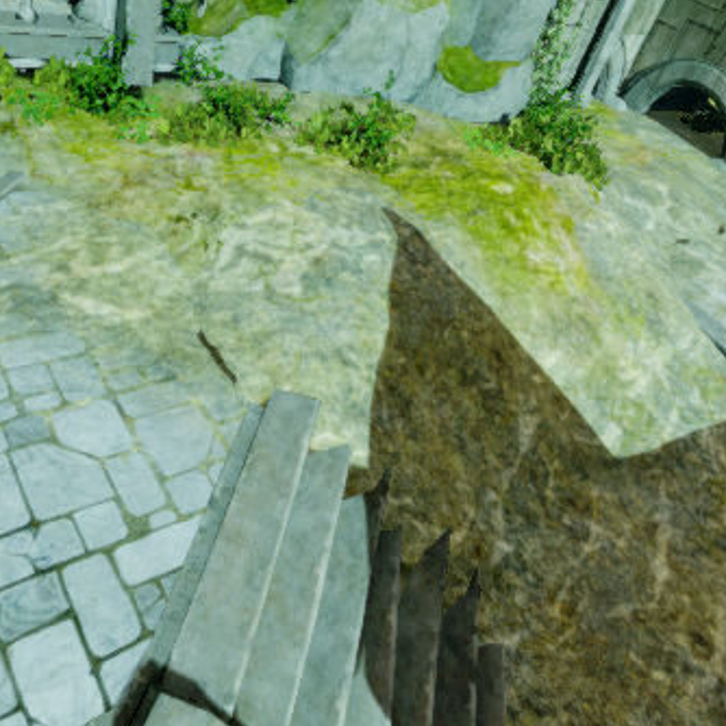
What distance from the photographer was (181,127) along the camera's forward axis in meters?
11.7

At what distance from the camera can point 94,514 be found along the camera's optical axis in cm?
677

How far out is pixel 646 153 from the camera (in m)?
19.6

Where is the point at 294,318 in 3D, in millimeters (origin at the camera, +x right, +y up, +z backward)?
(-913, 641, -9267)

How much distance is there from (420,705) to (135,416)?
13.4 ft

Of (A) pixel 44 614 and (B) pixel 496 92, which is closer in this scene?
(A) pixel 44 614

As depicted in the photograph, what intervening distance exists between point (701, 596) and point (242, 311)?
23.2ft

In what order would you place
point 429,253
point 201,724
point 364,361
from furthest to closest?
point 429,253, point 364,361, point 201,724

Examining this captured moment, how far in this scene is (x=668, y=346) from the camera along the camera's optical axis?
12194 millimetres

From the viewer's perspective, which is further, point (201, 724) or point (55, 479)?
point (55, 479)

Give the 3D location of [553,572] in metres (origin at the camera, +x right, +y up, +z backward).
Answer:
(2.34, -2.52, -8.96)

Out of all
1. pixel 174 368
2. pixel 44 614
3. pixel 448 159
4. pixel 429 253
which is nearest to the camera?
pixel 44 614

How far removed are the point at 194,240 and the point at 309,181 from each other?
2.30 metres

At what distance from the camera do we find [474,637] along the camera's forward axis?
7.85 m

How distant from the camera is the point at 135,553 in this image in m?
6.62

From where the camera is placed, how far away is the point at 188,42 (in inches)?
503

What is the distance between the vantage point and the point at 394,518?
8237 millimetres

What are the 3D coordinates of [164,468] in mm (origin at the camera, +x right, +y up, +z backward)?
(-2047, -1037, -7350)

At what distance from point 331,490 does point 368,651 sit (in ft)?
5.38

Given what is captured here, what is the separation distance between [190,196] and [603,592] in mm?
8042

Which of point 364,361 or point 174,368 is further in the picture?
point 364,361

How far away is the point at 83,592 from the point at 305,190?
6.96 m

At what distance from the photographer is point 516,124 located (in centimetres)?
1609
